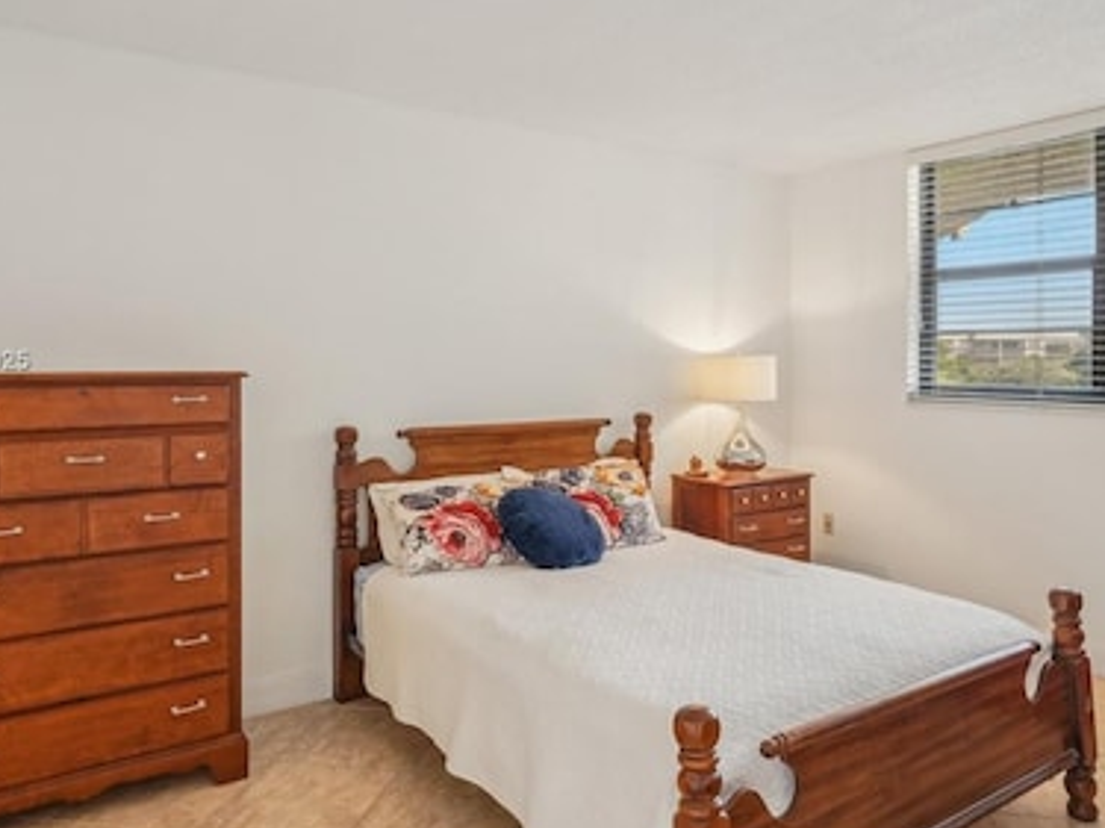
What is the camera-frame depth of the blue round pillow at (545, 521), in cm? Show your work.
Edge pixels: (499, 525), (602, 525)
Actual span across the line of sight ≈ 37.6 cm
Span in the image = 602 - 499 = 103 px
Focal length ≈ 840 px
Distance = focal length · actual span / span in the image = 840 · 37.6 / 103 = 306.6 cm
